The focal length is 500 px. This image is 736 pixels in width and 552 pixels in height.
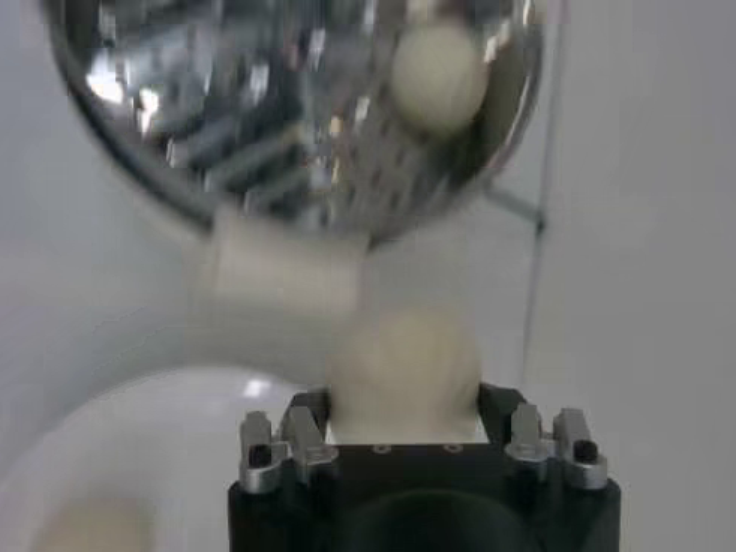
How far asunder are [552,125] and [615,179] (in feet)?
0.377

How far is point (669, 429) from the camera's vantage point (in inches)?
24.40

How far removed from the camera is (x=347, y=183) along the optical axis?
34.4cm

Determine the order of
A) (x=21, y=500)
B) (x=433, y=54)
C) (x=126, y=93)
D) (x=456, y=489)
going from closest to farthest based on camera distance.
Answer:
(x=456, y=489), (x=126, y=93), (x=433, y=54), (x=21, y=500)

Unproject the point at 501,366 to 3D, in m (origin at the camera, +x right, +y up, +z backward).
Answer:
(0.148, -0.100, -0.542)

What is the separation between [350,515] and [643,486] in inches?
23.95

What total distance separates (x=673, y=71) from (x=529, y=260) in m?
0.386

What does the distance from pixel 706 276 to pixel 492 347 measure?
365 millimetres

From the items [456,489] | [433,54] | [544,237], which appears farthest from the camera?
[544,237]

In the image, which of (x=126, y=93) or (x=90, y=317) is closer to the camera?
(x=126, y=93)

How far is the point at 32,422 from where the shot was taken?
387 mm

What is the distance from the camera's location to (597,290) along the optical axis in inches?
23.71

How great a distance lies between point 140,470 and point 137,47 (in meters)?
0.317

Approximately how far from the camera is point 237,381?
420mm

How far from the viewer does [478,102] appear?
0.351 metres

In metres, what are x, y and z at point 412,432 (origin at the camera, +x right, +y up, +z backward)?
(0.020, -0.071, -0.221)

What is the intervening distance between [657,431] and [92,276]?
0.659 meters

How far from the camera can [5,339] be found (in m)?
0.387

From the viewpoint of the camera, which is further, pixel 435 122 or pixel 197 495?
pixel 197 495

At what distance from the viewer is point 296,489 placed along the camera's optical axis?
14.8cm

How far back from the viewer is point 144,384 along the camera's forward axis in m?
0.393

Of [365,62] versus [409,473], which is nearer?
[409,473]

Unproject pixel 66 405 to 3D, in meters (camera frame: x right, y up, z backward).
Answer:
(-0.240, -0.103, -0.396)
